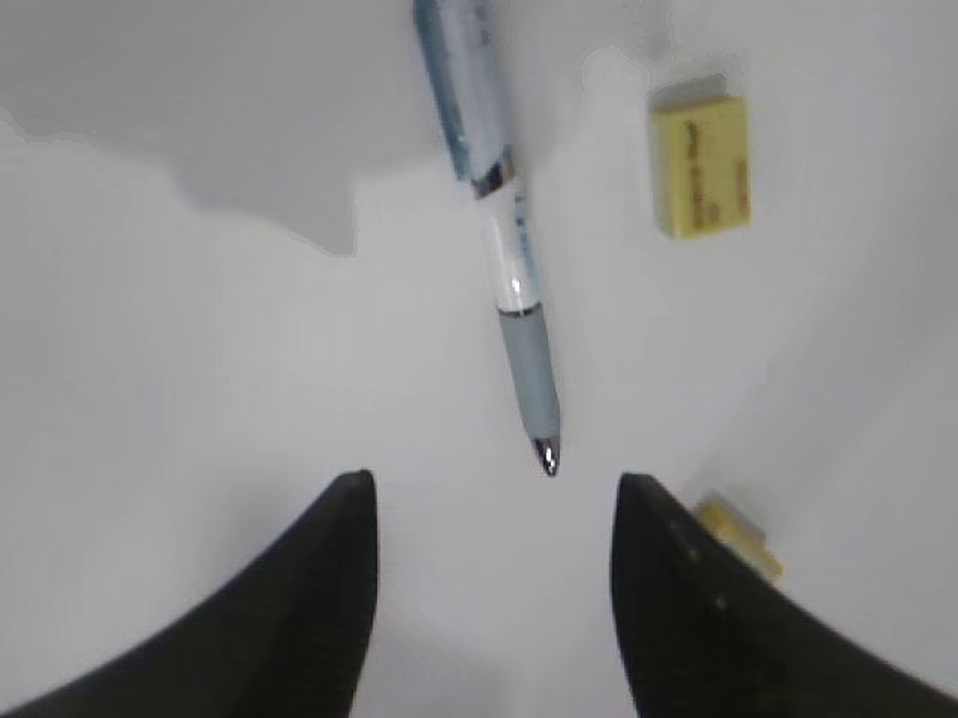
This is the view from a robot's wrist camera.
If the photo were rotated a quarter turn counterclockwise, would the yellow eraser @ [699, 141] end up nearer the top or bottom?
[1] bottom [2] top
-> 2
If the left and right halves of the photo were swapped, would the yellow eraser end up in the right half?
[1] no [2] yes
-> 1
